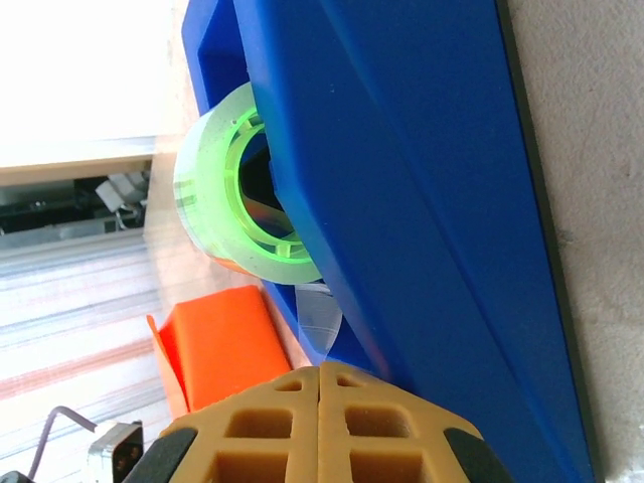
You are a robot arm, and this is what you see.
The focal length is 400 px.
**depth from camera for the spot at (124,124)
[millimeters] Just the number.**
615

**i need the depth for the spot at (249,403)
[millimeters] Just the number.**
73

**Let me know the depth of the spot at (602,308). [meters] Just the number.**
0.094

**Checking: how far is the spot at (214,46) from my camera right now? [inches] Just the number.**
3.9

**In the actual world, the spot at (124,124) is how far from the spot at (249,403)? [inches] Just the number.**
25.6

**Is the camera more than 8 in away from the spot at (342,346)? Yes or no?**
no

